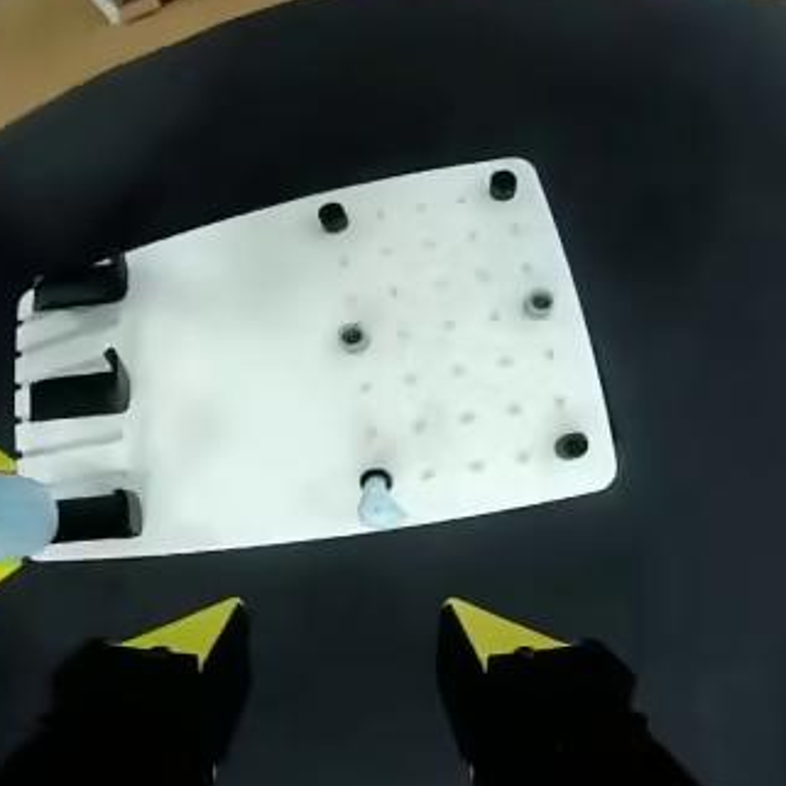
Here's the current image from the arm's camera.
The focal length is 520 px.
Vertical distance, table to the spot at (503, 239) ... 0 mm
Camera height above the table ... 218 mm
